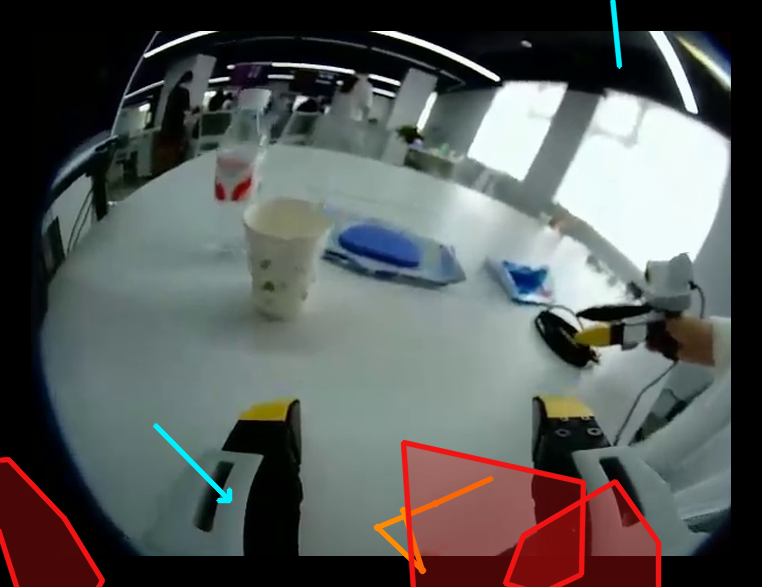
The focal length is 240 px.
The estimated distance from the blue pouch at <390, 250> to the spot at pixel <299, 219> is 14.1 centimeters.
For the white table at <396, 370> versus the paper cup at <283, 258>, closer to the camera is the paper cup.
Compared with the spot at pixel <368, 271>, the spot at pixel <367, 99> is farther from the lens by 172.6 centimeters.
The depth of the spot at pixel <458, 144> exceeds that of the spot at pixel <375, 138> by 278.8 centimeters.
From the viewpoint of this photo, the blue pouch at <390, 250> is 31.1 centimeters away.
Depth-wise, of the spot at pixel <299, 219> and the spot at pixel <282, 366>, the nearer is the spot at pixel <282, 366>.
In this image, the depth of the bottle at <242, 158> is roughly 17.8 centimeters.
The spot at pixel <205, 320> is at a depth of 16.9 centimeters.
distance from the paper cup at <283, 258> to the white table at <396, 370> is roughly 12.0 centimeters
